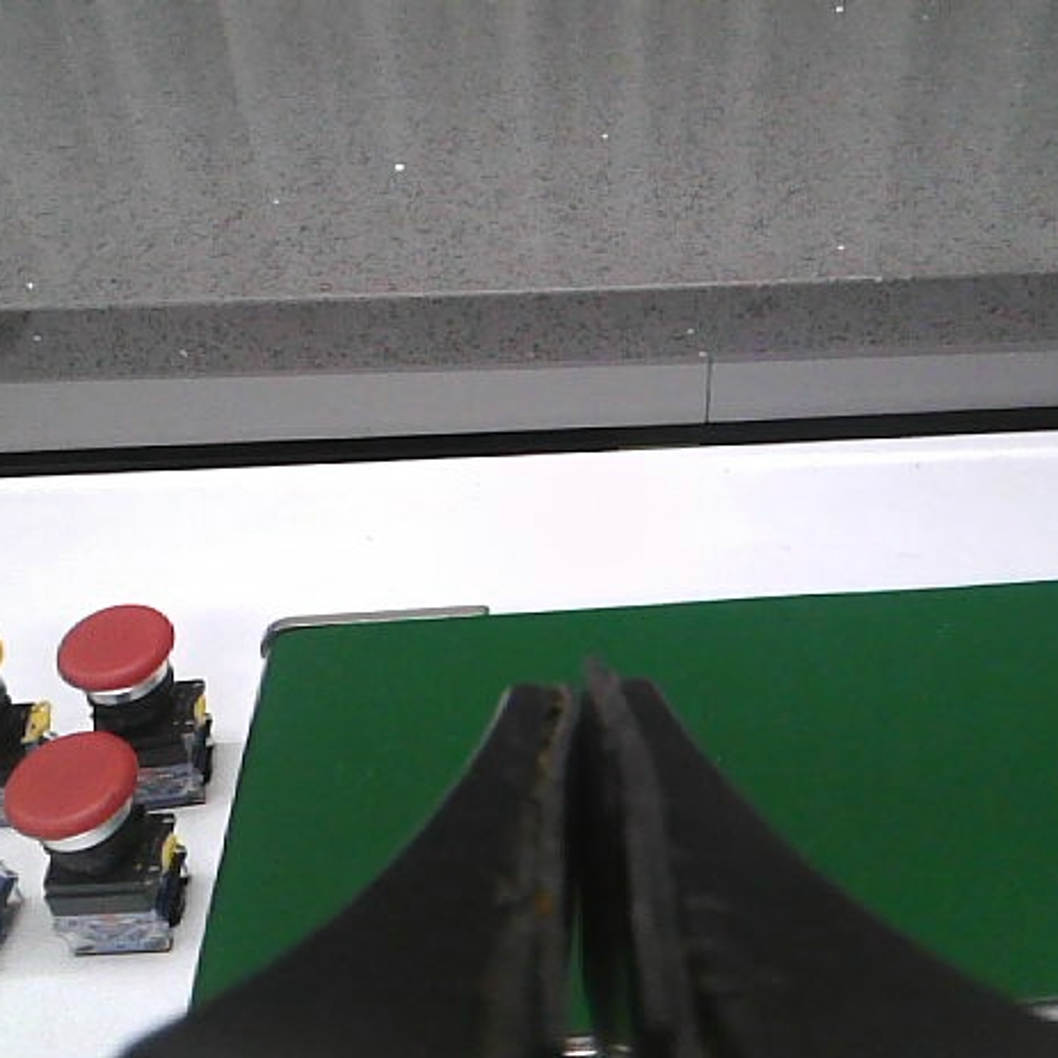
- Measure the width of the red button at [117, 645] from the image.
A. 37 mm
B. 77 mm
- A
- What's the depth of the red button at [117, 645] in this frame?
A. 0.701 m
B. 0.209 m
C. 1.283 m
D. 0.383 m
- D
